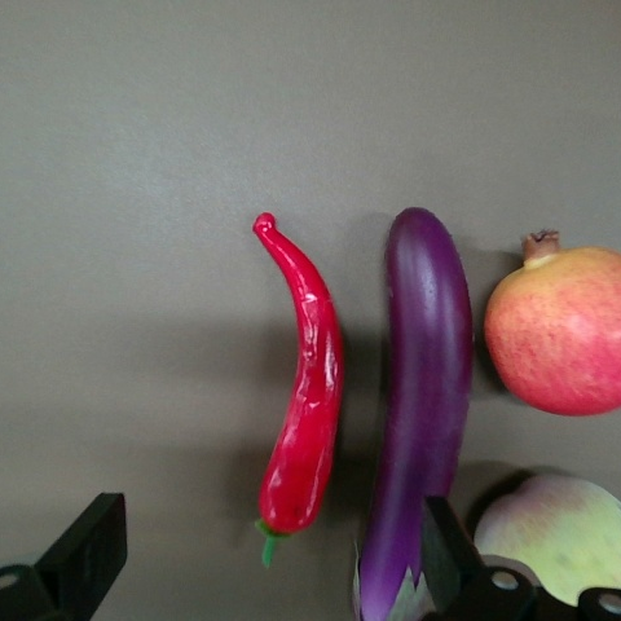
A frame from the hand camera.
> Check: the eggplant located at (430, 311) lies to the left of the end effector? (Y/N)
N
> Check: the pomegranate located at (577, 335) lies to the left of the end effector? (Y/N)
N
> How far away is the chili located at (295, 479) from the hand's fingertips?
approximately 8.1 centimeters
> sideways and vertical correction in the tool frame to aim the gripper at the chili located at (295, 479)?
right by 0.5 centimeters, down by 2.4 centimeters
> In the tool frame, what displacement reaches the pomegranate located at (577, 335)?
right by 12.1 centimeters, up by 5.1 centimeters, forward by 4.5 centimeters
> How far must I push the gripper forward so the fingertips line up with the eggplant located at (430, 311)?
approximately 7.4 centimeters
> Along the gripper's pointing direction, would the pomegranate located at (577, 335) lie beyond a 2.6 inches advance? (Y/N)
N
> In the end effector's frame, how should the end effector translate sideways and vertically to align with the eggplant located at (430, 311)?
right by 6.7 centimeters, up by 5.8 centimeters
